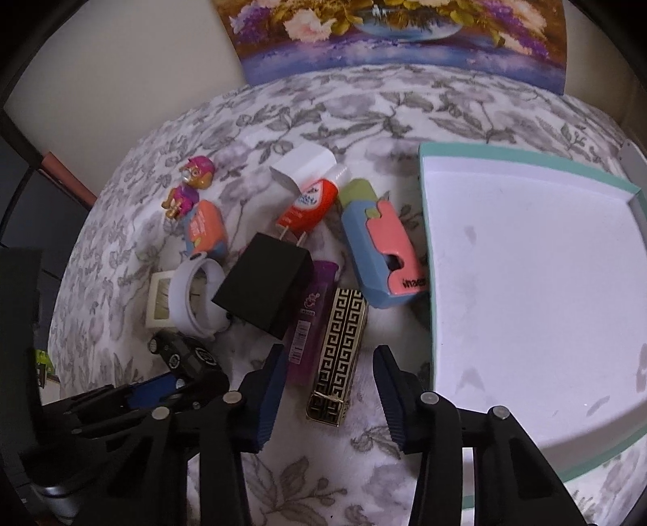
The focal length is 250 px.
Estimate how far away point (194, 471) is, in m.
0.136
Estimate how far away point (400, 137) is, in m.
0.198
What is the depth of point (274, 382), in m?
0.094
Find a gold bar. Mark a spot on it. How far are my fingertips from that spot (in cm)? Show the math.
Where the fingertips would meet: at (329, 353), depth ≈ 12.9 cm
Gold bar: at (342, 340), depth ≈ 13.5 cm
Forward = object depth − fingertip depth = 13.5 − 12.9 = 0.6 cm
Right of the fingertips ≈ 0.7 cm
Down from the fingertips ≈ -0.6 cm
Straight-line distance = √(forward² + right² + down²) = √(0.6² + 0.7² + (-0.6)²) = 1.1 cm
